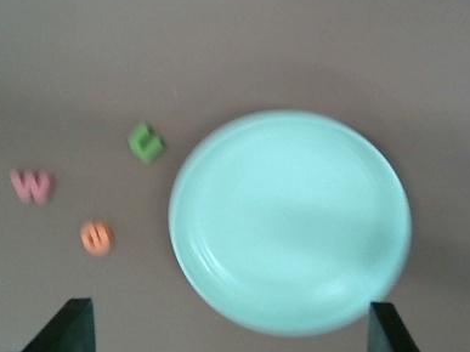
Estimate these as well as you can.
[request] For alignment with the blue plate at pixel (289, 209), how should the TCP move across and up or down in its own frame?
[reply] right: 33 mm; down: 27 mm
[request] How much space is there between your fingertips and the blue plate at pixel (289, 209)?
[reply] 246 mm
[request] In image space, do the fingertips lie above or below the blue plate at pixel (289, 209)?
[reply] below
